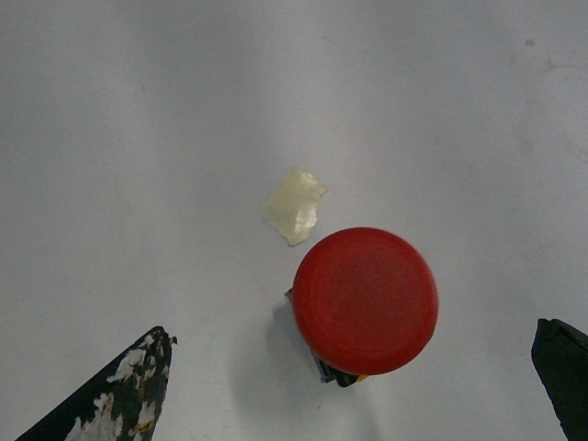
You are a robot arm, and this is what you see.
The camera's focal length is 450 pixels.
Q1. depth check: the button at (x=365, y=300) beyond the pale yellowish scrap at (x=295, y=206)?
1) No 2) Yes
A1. 1) No

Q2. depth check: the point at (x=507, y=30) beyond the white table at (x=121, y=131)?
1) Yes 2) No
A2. 1) Yes

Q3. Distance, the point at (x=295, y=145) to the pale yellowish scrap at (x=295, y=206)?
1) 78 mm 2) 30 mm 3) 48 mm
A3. 2) 30 mm

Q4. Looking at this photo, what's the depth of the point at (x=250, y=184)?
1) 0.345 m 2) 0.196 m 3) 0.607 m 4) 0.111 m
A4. 2) 0.196 m

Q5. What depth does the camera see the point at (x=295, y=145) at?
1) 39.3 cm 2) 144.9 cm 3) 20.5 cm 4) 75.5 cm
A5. 3) 20.5 cm

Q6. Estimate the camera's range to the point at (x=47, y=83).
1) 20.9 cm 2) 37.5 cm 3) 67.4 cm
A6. 1) 20.9 cm

